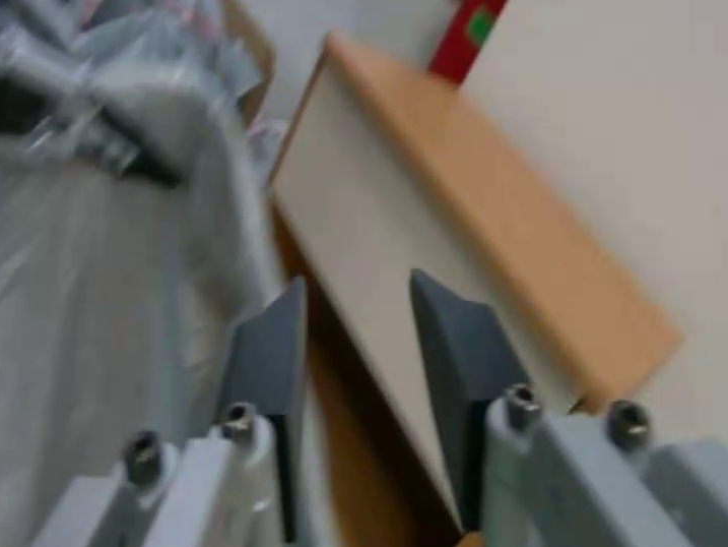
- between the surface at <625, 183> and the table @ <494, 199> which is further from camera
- The surface at <625, 183>.
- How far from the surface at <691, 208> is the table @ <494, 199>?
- About 0.295 metres.
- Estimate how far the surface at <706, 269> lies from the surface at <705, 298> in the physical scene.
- About 0.026 metres.
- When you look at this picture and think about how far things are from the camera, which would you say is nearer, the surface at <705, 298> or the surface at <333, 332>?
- The surface at <705, 298>.
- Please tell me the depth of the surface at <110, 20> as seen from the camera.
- About 0.847 metres.
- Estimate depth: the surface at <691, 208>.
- About 0.630 metres.
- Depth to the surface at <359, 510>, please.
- About 0.690 metres.
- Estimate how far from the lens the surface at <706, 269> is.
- About 0.623 metres.
